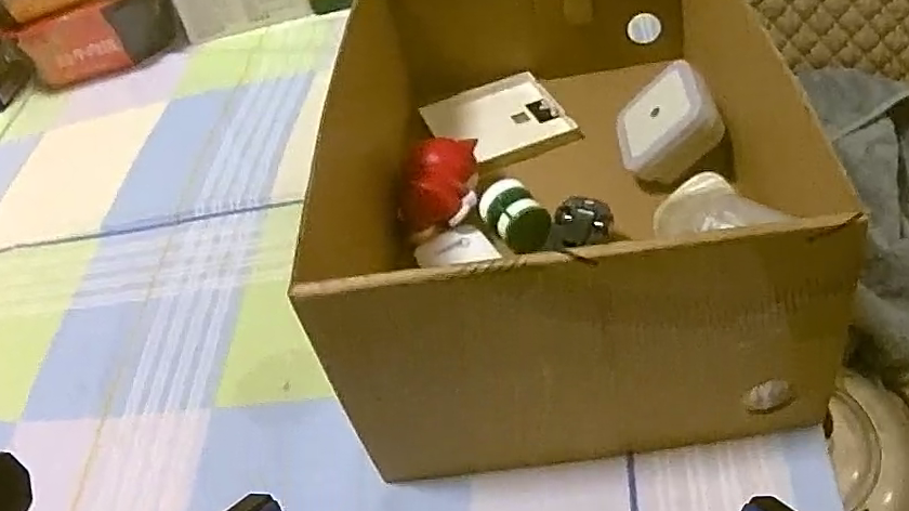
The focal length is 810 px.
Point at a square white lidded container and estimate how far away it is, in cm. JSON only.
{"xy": [668, 119], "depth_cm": 46.1}
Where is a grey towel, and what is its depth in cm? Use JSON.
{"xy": [891, 204], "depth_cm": 78.3}
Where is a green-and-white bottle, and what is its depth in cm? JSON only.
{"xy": [513, 210], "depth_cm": 44.8}
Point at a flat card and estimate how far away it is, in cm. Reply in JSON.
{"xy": [501, 113], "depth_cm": 56.3}
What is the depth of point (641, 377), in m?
0.32
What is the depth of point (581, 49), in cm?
56.9
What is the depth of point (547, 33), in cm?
55.8
